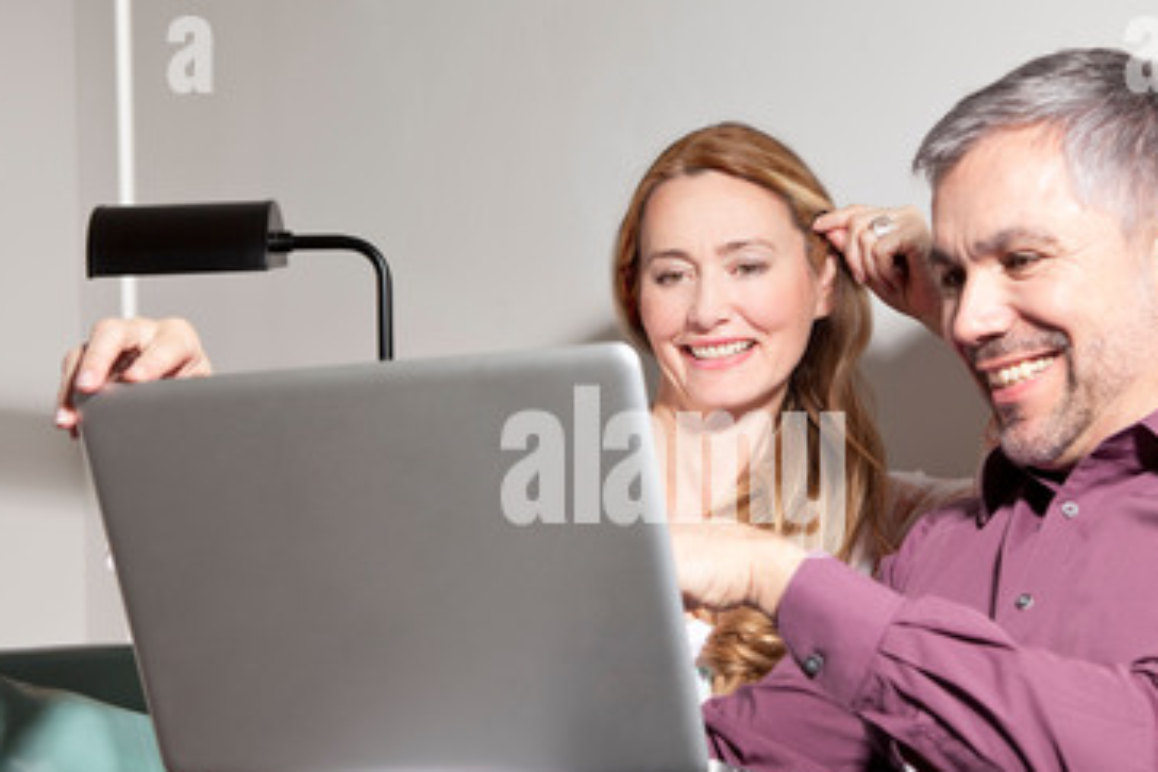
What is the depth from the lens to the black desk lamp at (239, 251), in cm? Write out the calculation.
Edges: (89, 214), (393, 299)
Real span parallel to the image plane ≈ 33.2 cm
Span in the image = √((393 − 89)² + (299 − 214)²) = 316 px
Focal length ≈ 1800 px
Depth = focal length × real span ÷ span in the image = 1800 × 33.2 ÷ 316 = 189.1 cm
